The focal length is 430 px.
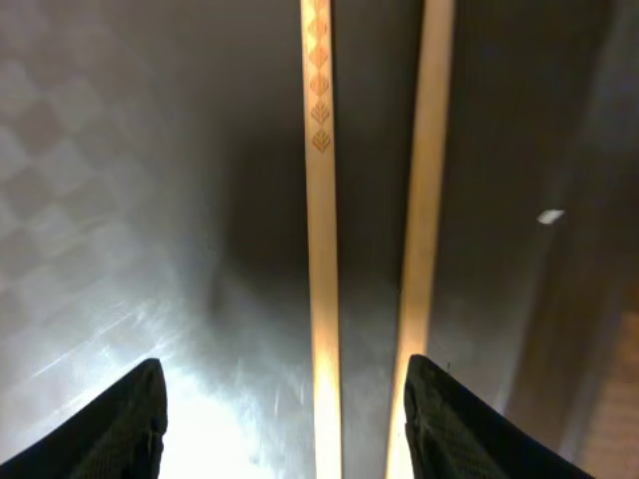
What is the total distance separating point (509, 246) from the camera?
0.422ft

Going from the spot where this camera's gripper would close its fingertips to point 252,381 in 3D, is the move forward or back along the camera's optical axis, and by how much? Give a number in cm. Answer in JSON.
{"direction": "forward", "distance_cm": 3.0}

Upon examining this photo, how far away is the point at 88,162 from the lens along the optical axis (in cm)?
11.3

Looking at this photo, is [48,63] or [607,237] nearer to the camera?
[48,63]

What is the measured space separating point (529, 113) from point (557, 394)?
8.3 cm

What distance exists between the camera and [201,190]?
11.7 centimetres

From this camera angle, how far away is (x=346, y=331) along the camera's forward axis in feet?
0.41

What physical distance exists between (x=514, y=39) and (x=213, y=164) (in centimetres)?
8.9

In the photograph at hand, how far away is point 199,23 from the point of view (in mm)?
113

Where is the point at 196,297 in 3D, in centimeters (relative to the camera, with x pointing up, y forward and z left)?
(-1.6, 12.0, 3.5)

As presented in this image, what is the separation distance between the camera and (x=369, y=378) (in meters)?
0.13

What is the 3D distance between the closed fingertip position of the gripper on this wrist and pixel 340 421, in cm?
4.2

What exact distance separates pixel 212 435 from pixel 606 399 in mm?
119

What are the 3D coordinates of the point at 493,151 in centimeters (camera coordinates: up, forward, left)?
(2.5, 12.5, -4.8)

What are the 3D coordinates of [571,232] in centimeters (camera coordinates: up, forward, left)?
(0.2, 13.0, -7.1)

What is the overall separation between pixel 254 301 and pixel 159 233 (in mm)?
33

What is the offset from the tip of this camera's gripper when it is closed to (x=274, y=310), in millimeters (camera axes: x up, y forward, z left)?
(14, 29, 3)

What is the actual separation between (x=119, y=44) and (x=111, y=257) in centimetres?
5.8

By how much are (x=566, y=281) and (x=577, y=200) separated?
23mm

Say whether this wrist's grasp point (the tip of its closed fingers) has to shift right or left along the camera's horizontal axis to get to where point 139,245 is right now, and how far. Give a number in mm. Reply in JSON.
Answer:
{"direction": "left", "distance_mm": 41}

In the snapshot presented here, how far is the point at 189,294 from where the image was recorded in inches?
4.72

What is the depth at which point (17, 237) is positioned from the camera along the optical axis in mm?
113

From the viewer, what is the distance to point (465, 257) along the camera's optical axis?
12.8 cm
